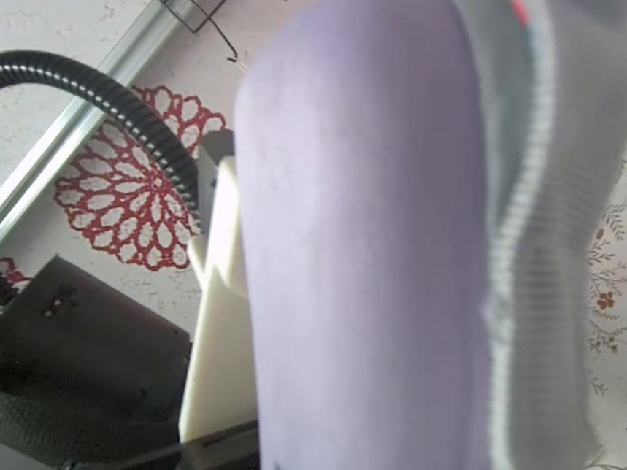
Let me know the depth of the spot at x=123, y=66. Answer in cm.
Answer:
58.3 centimetres.
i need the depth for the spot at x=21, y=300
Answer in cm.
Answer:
18.4 centimetres.
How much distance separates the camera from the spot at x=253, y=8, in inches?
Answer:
22.2 inches.
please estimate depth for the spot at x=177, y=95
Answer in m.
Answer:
0.618 metres.
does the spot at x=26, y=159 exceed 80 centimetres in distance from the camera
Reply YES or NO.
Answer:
NO.
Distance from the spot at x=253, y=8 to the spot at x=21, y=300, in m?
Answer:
0.453 metres.
